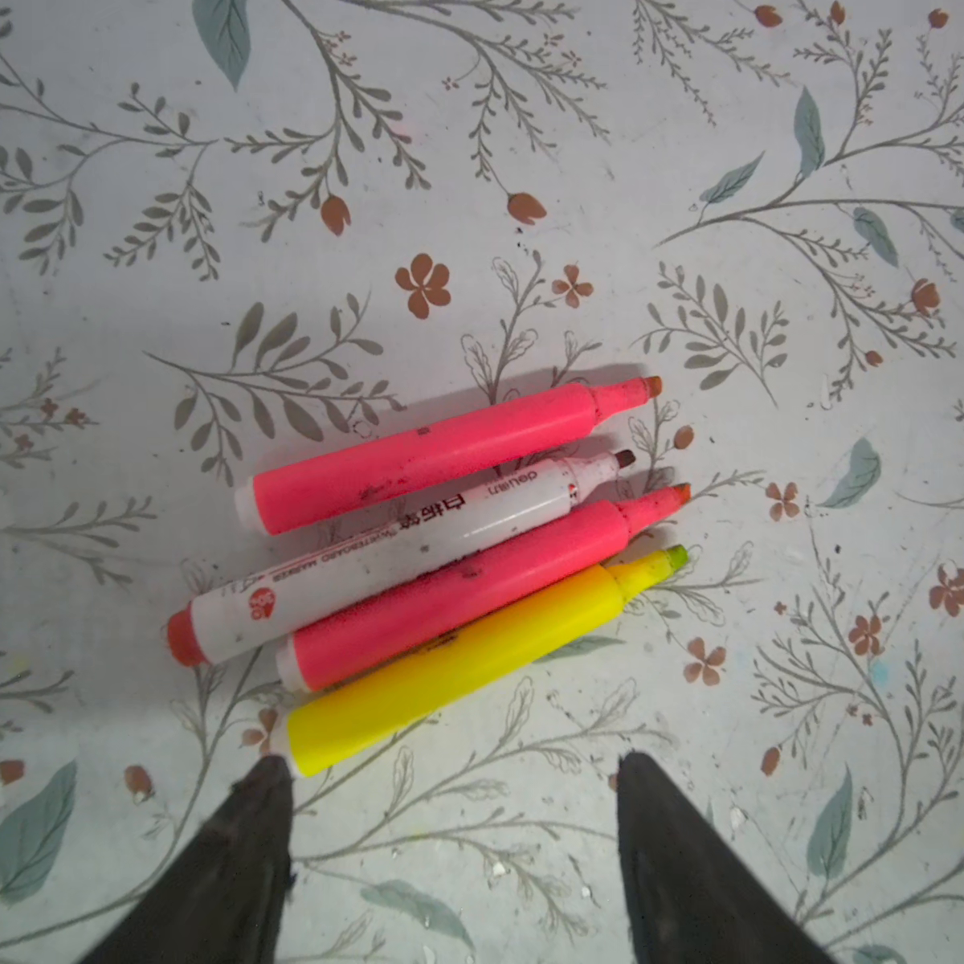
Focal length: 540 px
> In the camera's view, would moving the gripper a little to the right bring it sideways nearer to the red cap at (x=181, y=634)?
no
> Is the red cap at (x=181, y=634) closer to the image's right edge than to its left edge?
no
